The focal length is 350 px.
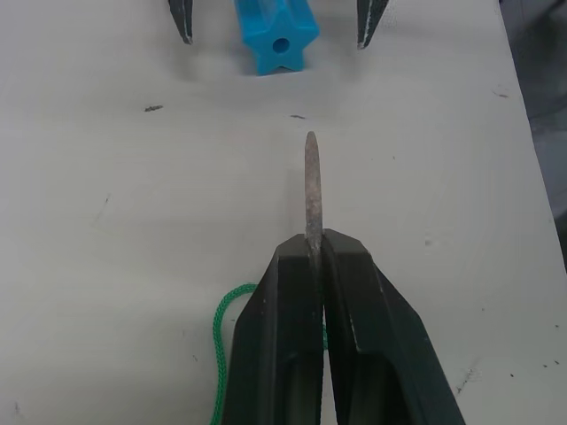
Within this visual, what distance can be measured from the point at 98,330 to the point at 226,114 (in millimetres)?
96

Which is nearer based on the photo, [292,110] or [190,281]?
[190,281]

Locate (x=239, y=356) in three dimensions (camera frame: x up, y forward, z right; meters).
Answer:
(-0.025, 0.060, -0.008)

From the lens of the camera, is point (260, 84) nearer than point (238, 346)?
No

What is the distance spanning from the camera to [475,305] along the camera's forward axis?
0.12 meters

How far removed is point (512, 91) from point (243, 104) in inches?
5.00

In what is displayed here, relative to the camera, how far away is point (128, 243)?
0.401 ft

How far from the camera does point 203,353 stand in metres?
0.11

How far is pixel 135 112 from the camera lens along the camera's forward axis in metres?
0.15

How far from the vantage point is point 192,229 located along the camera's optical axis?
125 mm

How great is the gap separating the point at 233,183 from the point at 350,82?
7.6 cm

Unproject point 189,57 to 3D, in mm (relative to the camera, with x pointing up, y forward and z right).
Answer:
(74, 166, -45)

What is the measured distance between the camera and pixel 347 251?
78 millimetres

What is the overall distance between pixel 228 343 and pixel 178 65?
0.13 metres

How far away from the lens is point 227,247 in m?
0.12

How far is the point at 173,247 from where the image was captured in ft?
0.40
